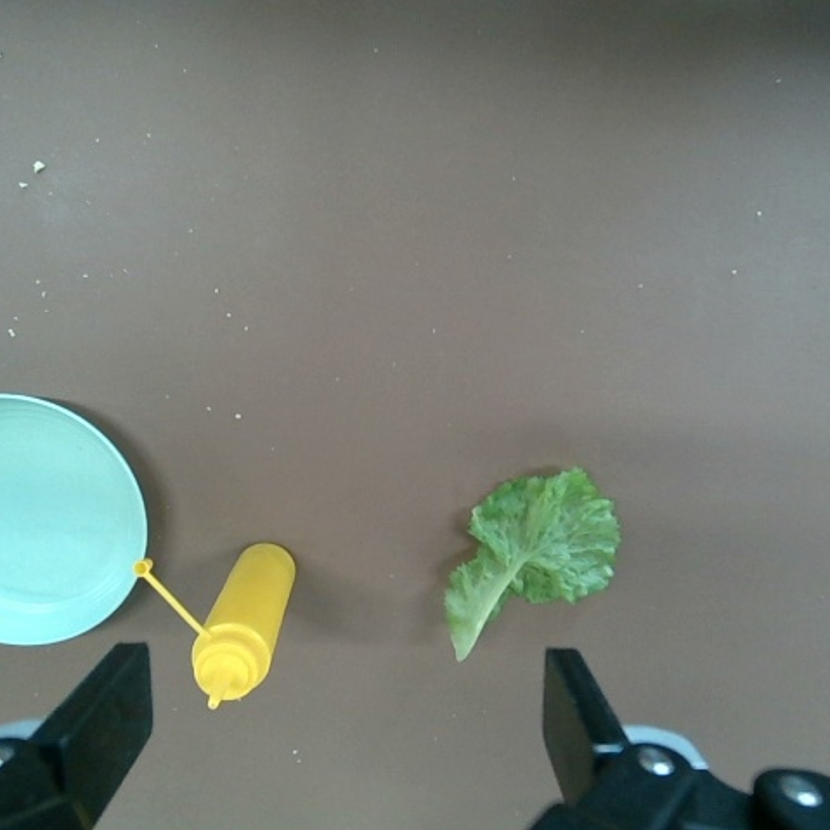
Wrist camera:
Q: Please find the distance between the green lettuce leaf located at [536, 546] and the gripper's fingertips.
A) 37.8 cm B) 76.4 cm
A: A
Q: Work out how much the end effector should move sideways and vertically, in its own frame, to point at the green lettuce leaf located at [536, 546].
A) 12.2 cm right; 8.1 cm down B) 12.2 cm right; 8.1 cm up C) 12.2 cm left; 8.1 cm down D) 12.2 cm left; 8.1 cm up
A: A
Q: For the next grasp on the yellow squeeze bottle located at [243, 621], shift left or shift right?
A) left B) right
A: A
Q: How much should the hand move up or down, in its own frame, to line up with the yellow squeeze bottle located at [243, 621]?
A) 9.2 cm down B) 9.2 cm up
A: A
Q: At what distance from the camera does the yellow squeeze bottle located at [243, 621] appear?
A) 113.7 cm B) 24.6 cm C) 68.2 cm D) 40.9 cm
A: D
